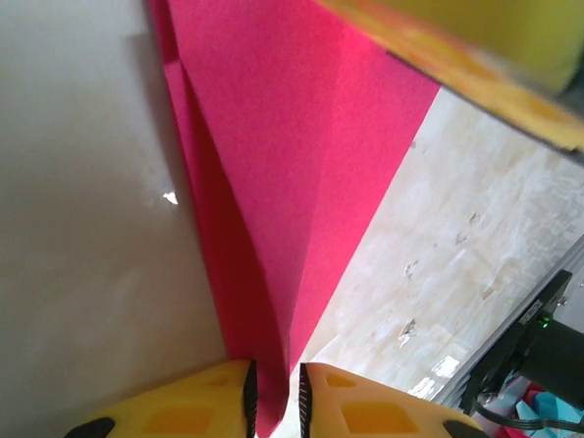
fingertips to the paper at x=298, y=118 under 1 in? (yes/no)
no

